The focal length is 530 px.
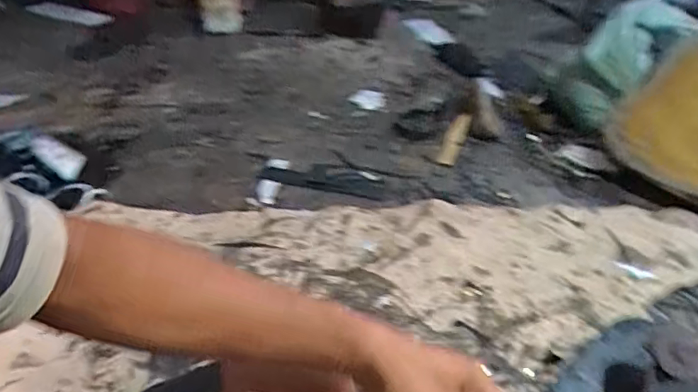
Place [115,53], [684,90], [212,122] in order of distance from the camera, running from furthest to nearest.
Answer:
[115,53], [212,122], [684,90]

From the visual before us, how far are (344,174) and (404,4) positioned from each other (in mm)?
1791

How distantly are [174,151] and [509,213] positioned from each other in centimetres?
74.7

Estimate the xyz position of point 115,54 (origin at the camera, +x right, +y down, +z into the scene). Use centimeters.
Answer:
(-75.0, -45.6, 182.8)

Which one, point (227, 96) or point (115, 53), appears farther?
point (115, 53)

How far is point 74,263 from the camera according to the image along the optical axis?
14.36 inches

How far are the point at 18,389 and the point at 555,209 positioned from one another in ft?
3.179

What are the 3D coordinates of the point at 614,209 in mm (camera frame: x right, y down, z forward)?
(587, 29, 1133)

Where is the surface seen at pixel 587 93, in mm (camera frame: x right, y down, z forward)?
(625, -268, 1367)

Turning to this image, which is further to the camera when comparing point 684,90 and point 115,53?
point 115,53

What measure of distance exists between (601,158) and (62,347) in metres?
1.098

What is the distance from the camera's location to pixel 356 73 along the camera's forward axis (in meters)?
1.865

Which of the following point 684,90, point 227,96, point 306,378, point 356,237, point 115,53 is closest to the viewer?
point 306,378

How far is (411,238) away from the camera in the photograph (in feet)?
3.285

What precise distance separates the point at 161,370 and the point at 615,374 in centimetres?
62.7

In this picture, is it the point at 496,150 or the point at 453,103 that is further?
the point at 453,103

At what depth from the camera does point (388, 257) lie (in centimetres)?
95.7

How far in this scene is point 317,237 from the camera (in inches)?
38.91

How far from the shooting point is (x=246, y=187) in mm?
1218

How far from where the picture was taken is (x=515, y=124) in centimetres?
131.6

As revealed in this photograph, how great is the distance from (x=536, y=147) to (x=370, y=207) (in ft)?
1.621

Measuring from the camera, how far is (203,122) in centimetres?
140.4

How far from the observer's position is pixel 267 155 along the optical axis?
1.294 m
